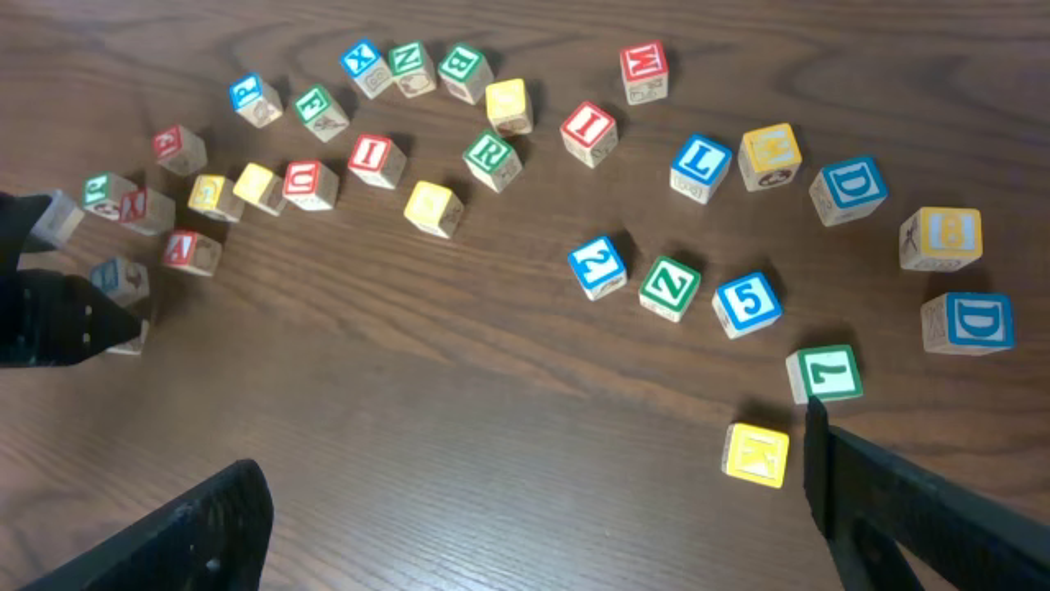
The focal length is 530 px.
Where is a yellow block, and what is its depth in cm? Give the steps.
Position in the image: (758, 455)
Endpoints: (749, 481), (762, 428)
Size in pixels = √((762 - 749)² + (481 - 428)²) = 55 px
Actual size ≈ 3.1 cm
Distance from the camera = focal length × actual size / size in pixels = 530 × 3.1 / 55 = 29.9 cm
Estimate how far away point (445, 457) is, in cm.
37.9
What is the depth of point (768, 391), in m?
0.339
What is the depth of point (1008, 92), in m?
0.352
